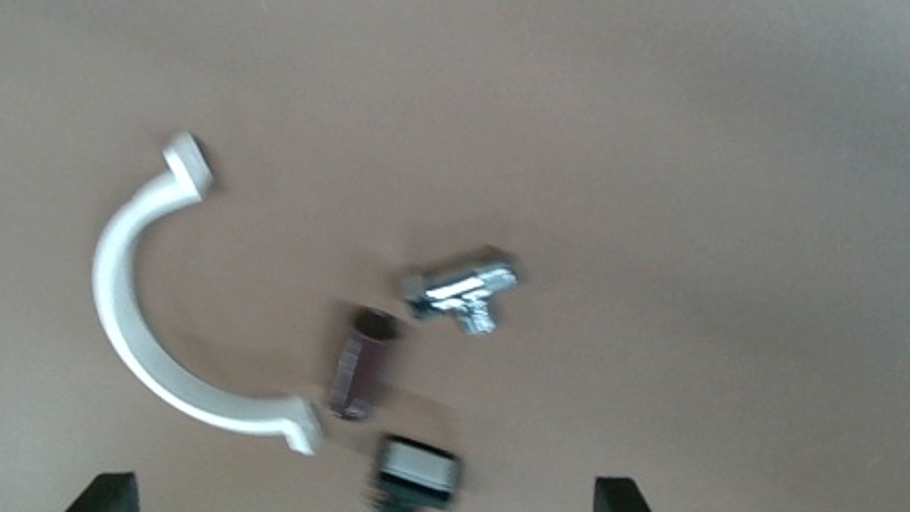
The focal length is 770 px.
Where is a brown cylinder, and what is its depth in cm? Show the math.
Position in the image: (375, 329)
Endpoints: (344, 416), (379, 311)
Size in pixels = sqrt((379 - 344)^2 + (416 - 311)^2) = 111 px
True size: about 6.5 cm
Distance from the camera = focal length * true size / size in pixels = 770 * 6.5 / 111 = 45.1 cm
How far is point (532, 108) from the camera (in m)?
0.39
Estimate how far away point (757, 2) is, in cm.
35.4
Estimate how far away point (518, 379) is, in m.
0.45
